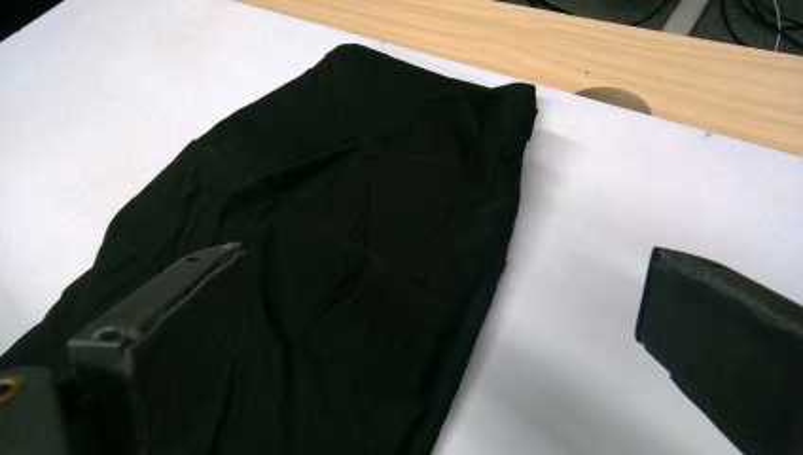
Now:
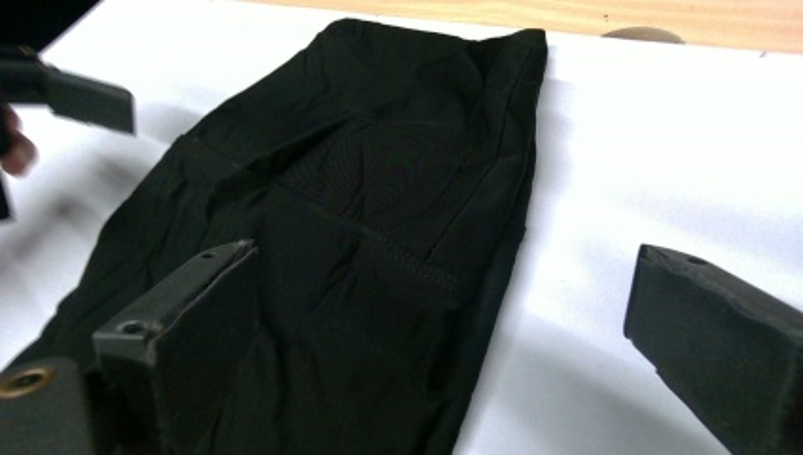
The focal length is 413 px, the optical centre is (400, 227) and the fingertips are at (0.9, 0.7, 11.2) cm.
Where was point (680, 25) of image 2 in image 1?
[648, 92]
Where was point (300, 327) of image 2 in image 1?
[305, 332]
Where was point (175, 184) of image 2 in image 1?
[188, 189]
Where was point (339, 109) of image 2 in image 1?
[347, 133]
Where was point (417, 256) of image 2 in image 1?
[415, 281]
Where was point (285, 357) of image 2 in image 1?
[290, 358]
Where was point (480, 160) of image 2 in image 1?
[473, 199]
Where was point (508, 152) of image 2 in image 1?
[497, 196]
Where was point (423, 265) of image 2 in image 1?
[420, 288]
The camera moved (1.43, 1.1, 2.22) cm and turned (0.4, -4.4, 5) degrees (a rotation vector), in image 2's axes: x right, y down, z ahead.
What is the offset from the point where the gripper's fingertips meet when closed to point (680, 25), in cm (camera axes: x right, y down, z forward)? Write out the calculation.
In image 1: (648, 92)
Lens distortion: small
With the camera's turn undone = (648, 92) rotated by (-0.4, 4.4, -5) degrees = (679, 65)
Shift in y = 65 - 25 = 40 px
Pixels from centre = 65 - 227 = -162 px
Depth = (focal length * move down - pixels from centre * move ahead) / shift = (413 * 1.1 - (-162) * 2.22) / 40 = (454.3 - (-359.64)) / 40 = 813.94 / 40 = 20.3 cm
Right of the camera ~ 13.9 cm
Down from the camera ~ -10.1 cm
From the fingertips = (right, down, depth) - fingertips = (13.9, -10.1, 20.3) - (0.9, 0.7, 11.2) = (13.0, -10.8, 9.1) cm
Between the fingers? no
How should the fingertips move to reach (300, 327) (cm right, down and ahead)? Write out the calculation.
In image 1: (305, 332)
Lens distortion: small
With the camera's turn undone = (305, 332) rotated by (-0.4, 4.4, -5) degrees = (347, 340)
Shift in x = 347 - 300 = 47 px
Pixels from centre = 347 - 400 = -53 px
Depth = (focal length * move right - pixels from centre * move ahead) / shift = (413 * 1.43 - (-53) * 2.22) / 47 = (590.59 - (-117.66)) / 47 = 708.25 / 47 = 15.1 cm
Right of the camera = (x - centre x) * depth / focal length = (300 - 400) * 15.1 / 413 = -3.7 cm
Down from the camera = (y - centre y) * depth / focal length = (327 - 227) * 15.1 / 413 = 3.7 cm
From the fingertips = (right, down, depth) - fingertips = (-3.7, 3.7, 15.1) - (0.9, 0.7, 11.2) = (-4.6, 3.0, 3.9) cm
Between the fingers? no
